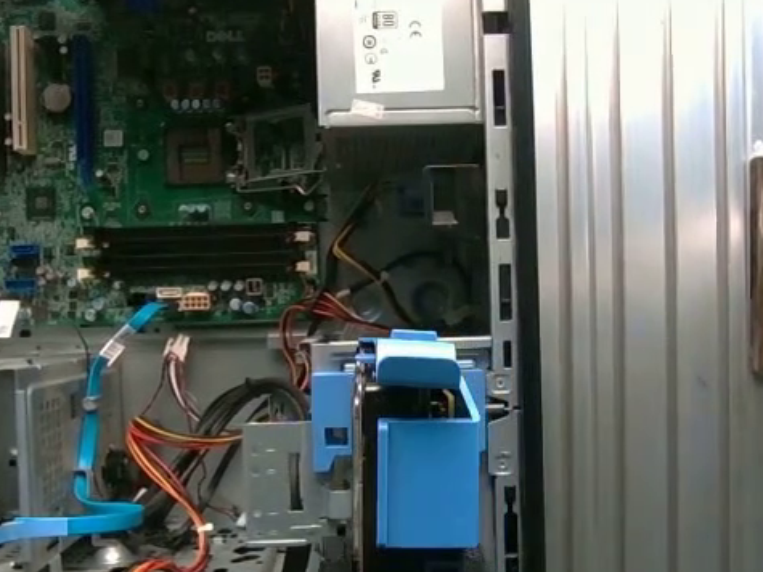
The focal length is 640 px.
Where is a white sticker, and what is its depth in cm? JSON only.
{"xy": [395, 21], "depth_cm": 30.7}
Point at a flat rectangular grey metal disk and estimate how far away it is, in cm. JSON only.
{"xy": [363, 481], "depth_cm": 12.6}
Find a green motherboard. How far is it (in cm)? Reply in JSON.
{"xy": [171, 137], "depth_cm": 44.4}
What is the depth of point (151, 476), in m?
0.390
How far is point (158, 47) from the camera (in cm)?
44.4
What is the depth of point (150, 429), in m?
0.394
